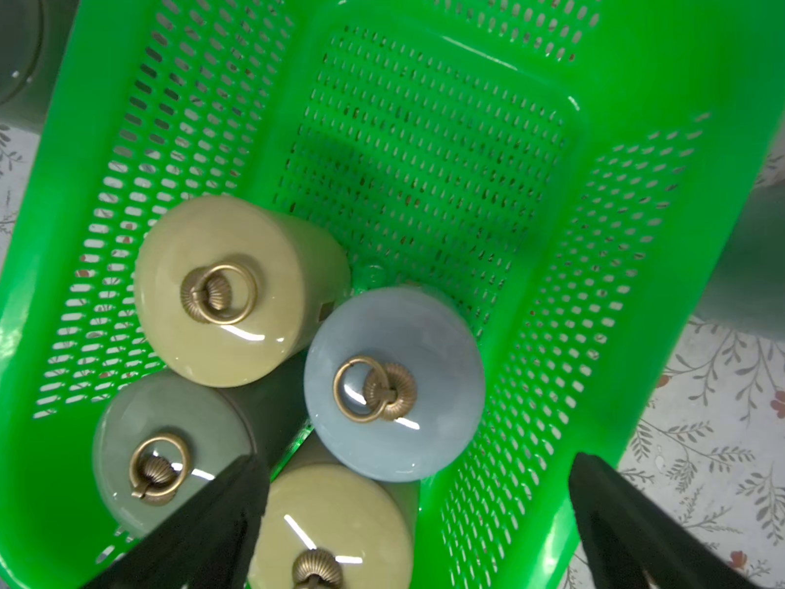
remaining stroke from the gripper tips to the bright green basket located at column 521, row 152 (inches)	6.7
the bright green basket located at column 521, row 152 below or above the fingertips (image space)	above
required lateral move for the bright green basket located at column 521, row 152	right
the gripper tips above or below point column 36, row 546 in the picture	above
